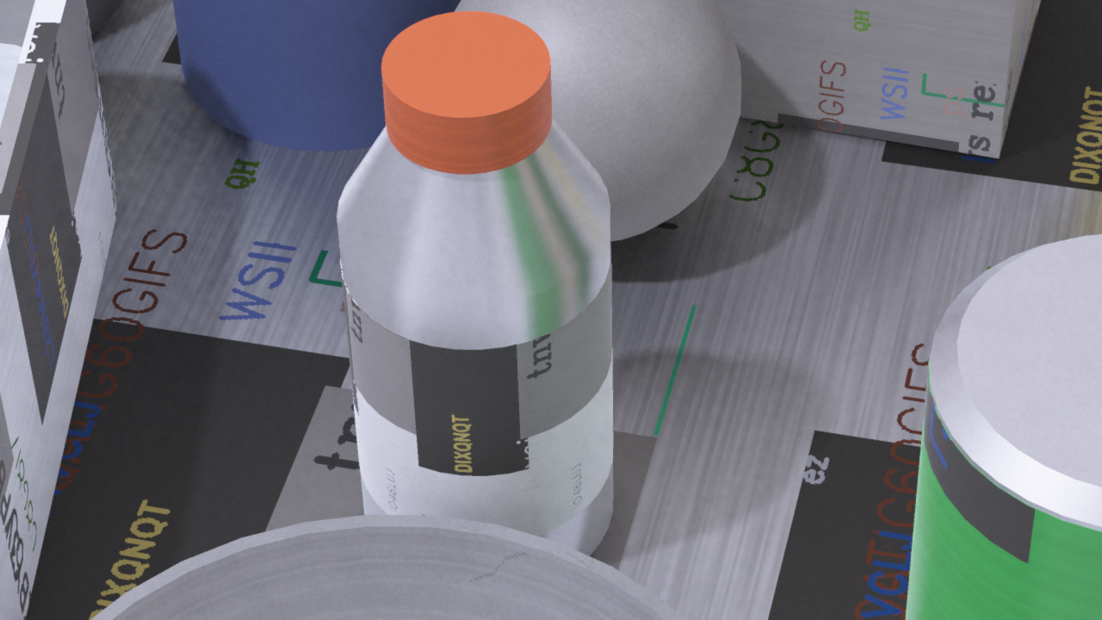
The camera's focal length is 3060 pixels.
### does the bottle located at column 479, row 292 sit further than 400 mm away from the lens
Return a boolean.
true

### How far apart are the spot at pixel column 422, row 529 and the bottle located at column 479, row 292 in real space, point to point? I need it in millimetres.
53

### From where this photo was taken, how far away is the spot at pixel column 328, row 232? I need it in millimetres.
680

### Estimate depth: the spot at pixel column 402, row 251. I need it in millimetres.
548

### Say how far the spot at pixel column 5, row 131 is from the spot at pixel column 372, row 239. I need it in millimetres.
90

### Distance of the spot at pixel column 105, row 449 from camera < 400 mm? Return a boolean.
false

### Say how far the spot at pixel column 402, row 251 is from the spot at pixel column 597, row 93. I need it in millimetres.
95

